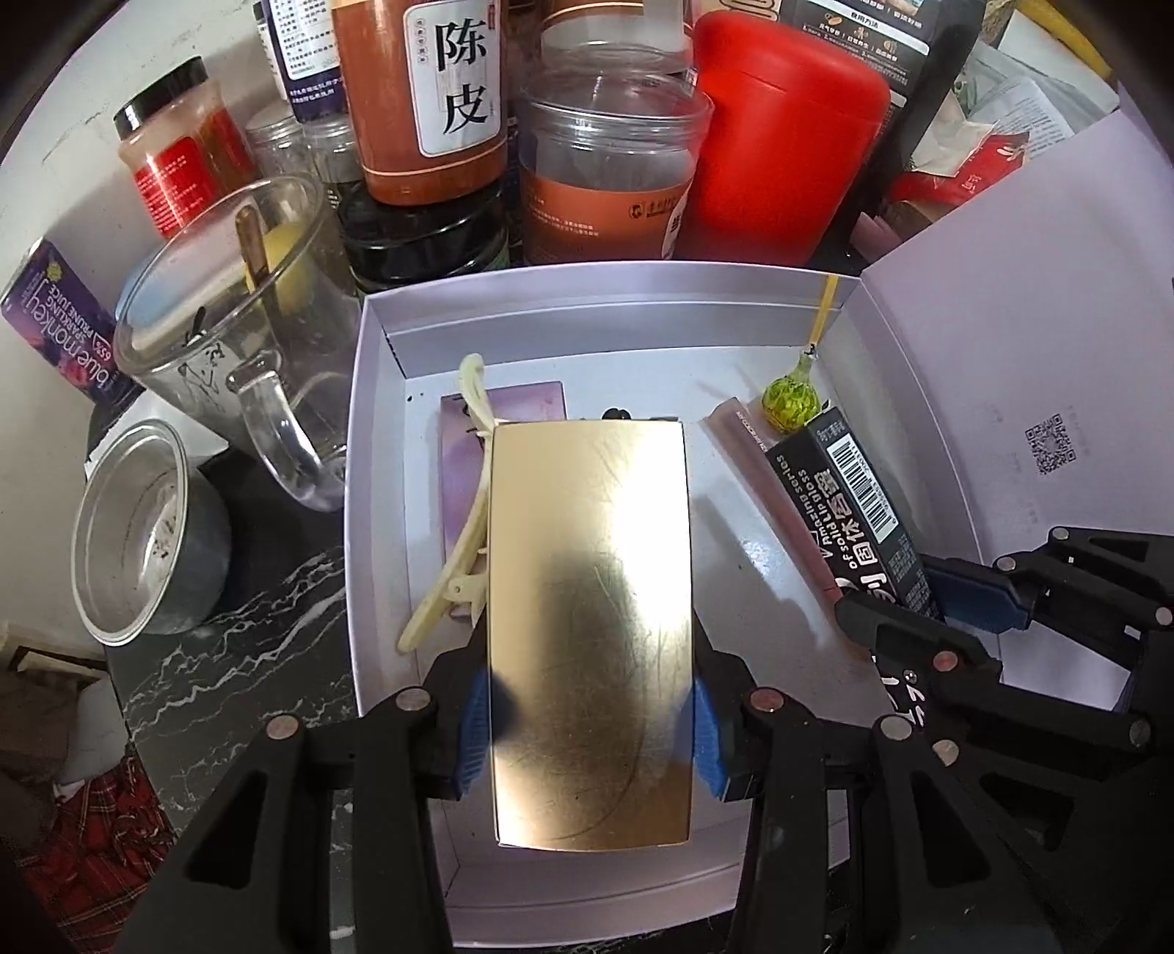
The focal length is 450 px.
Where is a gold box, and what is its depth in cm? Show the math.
Location: (588, 501)
Edge pixels: (489, 636), (691, 634)
Size in the image = sqrt((691 - 489)^2 + (636 - 634)^2) = 202 px
True size: about 4.3 cm
Depth = focal length * true size / size in the image = 450 * 4.3 / 202 = 9.6 cm
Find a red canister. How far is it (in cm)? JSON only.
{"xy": [752, 180], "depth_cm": 16.2}
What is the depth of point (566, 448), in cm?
9.8
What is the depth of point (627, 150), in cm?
13.2
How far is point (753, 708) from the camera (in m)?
0.074
